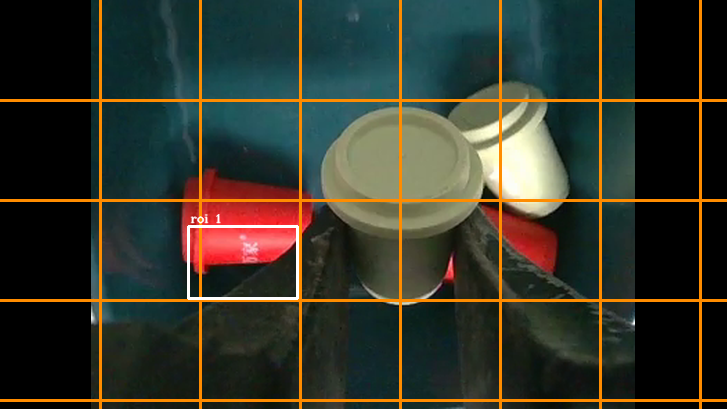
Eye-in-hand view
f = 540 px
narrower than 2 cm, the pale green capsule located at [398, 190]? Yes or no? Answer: No.
